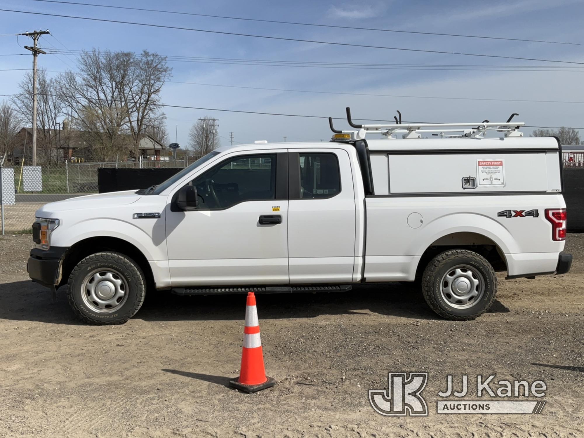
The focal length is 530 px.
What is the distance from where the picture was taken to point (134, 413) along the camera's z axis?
384 centimetres

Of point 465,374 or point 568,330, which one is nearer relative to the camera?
point 465,374

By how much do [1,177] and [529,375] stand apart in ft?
41.1

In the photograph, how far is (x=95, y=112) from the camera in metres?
50.5

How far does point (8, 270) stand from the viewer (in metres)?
8.93

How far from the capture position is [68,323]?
239 inches

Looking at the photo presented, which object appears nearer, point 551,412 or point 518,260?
point 551,412

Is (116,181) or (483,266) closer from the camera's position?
(483,266)

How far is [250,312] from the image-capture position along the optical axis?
4.27m

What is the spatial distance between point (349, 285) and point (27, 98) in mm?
57120

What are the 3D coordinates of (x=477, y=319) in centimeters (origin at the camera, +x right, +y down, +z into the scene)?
(216, 117, 614)

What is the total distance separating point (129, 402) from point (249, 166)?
2819mm

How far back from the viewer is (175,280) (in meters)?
5.83

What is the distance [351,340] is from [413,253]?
126cm

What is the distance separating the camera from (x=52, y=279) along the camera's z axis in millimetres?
5746

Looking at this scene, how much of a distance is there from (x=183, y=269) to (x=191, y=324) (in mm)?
706

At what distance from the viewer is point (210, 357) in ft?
16.4

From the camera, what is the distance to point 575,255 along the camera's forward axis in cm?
1008

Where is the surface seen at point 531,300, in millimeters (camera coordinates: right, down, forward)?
(3158, 1075, 6992)

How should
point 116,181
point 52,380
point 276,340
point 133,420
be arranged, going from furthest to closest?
point 116,181
point 276,340
point 52,380
point 133,420

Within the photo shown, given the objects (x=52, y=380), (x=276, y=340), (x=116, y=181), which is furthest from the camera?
(x=116, y=181)

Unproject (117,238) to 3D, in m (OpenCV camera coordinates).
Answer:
(-1.92, 0.21, 5.81)

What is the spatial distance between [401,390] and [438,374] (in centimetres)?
48
